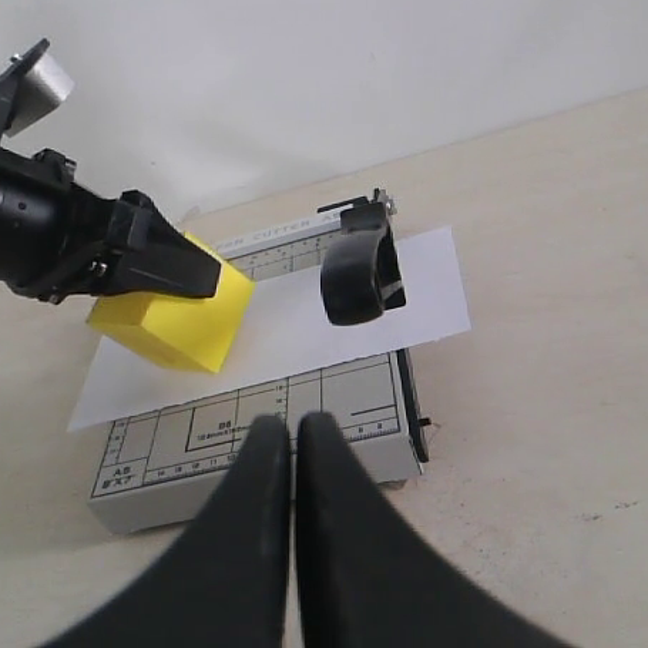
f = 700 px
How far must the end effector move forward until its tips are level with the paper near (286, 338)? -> Around 11.4 inches forward.
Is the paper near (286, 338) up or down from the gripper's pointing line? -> You'd move down.
